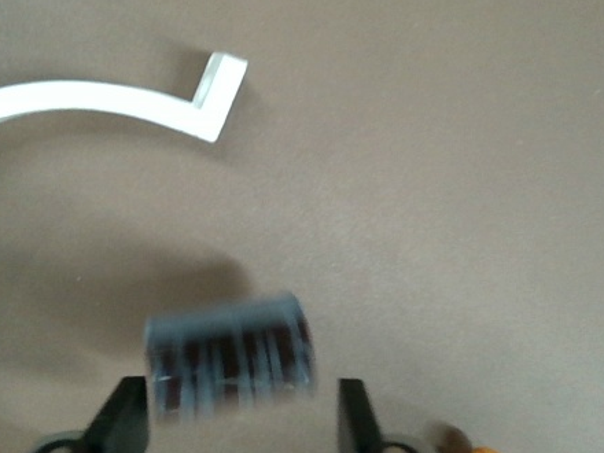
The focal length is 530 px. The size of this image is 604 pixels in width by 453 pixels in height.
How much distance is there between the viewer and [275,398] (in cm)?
19.4

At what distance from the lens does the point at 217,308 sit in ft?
0.57

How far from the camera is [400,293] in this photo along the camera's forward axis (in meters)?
0.20

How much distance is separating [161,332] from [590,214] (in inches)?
7.20

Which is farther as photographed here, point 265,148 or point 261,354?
point 265,148

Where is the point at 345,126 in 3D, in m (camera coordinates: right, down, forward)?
(0.015, -0.035, 0.187)

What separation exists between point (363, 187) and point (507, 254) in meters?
0.07

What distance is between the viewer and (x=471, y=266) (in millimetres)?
213

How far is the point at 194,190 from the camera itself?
17.2 cm

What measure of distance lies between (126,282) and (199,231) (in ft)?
0.09

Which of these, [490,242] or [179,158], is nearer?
[179,158]

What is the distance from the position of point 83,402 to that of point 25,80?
103 mm

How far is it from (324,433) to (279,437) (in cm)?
1.8

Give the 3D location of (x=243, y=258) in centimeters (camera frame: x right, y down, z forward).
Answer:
(-2.0, 1.1, 18.2)

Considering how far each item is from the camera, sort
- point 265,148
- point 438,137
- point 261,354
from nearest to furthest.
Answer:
point 261,354, point 265,148, point 438,137

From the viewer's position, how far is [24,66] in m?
0.15

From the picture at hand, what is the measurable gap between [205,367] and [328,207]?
7.1 centimetres

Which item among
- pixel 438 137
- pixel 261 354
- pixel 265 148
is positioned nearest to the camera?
pixel 261 354

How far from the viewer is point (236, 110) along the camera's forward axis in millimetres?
173

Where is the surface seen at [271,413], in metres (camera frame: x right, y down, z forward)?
(-0.011, 0.069, 0.195)

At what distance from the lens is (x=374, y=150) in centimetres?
19.2

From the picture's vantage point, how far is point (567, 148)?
22.0cm

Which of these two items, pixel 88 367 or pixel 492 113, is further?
pixel 492 113
